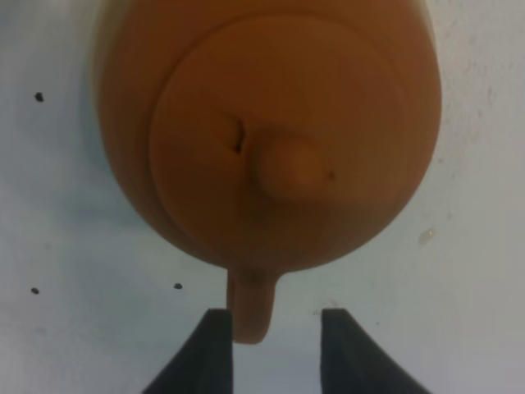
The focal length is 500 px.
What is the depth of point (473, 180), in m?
0.20
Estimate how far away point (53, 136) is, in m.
0.17
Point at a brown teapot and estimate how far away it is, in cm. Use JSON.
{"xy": [271, 126], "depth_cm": 10.4}
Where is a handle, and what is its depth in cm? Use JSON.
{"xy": [250, 295], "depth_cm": 13.9}
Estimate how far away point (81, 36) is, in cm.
16.1
